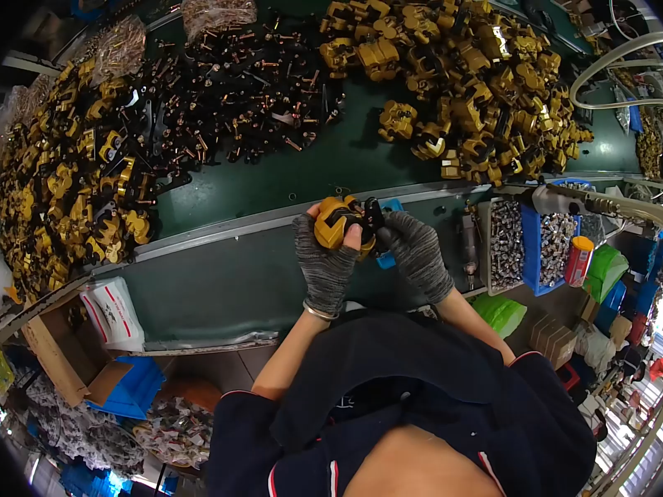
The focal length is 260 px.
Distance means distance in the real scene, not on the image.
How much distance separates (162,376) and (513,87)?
64.86 inches

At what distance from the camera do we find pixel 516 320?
0.73 m

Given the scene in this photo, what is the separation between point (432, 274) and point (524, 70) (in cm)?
49.1

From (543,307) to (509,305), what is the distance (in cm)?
122.9

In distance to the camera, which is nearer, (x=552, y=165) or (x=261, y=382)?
(x=261, y=382)

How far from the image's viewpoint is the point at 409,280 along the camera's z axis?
0.33 m

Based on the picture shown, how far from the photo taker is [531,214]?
423 mm

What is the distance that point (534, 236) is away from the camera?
43.1 cm

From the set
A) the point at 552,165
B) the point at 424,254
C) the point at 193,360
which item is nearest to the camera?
the point at 424,254

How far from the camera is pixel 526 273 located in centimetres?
50.2

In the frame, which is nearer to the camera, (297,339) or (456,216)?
(297,339)

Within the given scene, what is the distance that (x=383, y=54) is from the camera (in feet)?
1.18

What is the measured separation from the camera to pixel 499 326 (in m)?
0.74

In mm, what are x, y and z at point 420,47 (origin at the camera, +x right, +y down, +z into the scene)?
(172, -406, 366)

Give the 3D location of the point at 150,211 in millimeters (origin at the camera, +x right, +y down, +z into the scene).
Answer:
(-427, -89, 484)

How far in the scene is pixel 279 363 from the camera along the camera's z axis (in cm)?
33.8

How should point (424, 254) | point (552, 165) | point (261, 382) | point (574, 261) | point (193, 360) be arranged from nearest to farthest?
point (424, 254) → point (261, 382) → point (574, 261) → point (552, 165) → point (193, 360)

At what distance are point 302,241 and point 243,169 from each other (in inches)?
11.25

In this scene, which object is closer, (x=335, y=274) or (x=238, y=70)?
(x=335, y=274)

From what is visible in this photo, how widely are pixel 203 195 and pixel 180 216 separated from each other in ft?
0.24

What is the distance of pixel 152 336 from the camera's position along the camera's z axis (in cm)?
56.6

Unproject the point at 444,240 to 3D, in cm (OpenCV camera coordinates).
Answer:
(28.0, -2.1, 58.6)

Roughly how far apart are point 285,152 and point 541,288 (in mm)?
682
